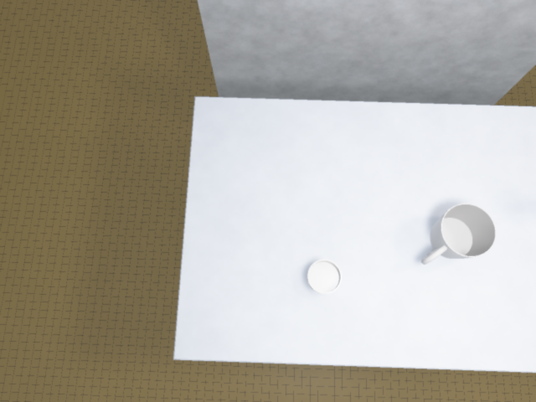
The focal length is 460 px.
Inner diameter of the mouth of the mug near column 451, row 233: 9.0 centimeters
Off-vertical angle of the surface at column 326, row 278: 90 deg
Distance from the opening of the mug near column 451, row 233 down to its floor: 7.4 centimeters
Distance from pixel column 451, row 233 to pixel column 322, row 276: 25.5 centimeters
